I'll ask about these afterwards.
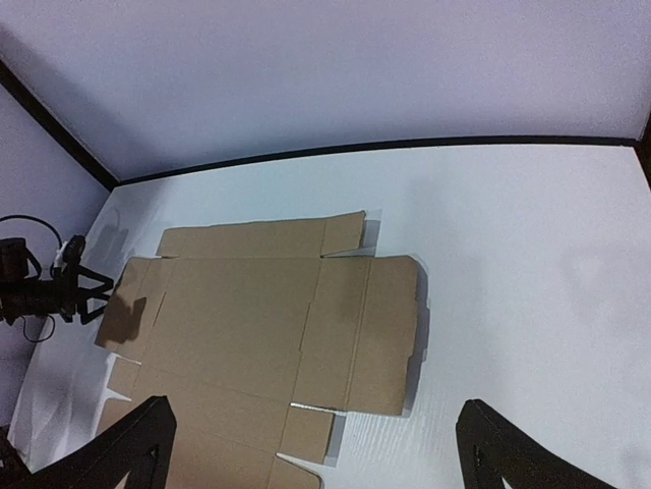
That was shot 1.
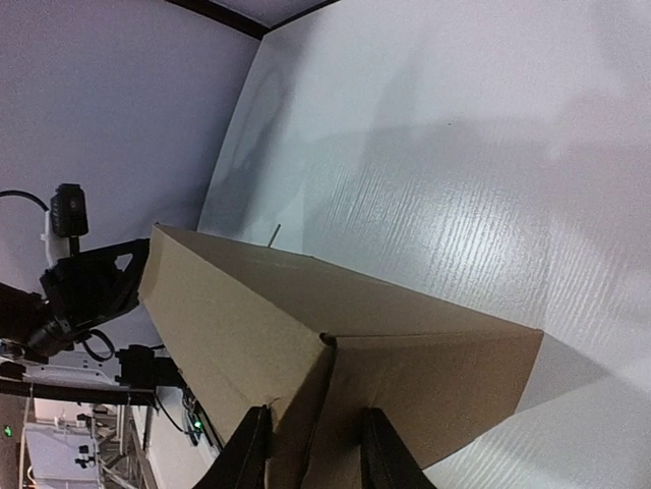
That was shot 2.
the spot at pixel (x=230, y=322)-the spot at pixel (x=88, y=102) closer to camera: The spot at pixel (x=230, y=322).
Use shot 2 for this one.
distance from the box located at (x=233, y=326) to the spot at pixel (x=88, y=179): 70.4 centimetres.
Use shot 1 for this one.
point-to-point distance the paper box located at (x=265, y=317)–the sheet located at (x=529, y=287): 30.7 centimetres.
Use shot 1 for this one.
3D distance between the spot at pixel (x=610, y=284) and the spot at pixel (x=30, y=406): 98.4 centimetres.
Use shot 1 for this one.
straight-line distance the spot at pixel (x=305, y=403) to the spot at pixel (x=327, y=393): 2.6 centimetres.
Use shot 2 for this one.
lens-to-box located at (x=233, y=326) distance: 12.2 centimetres.
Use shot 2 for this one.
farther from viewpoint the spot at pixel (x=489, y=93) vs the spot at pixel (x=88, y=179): The spot at pixel (x=88, y=179).
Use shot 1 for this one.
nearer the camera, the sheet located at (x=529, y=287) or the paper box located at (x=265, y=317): The sheet.
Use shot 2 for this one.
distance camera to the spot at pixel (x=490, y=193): 23.1 centimetres.
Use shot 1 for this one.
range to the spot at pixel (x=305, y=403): 34.2 centimetres.
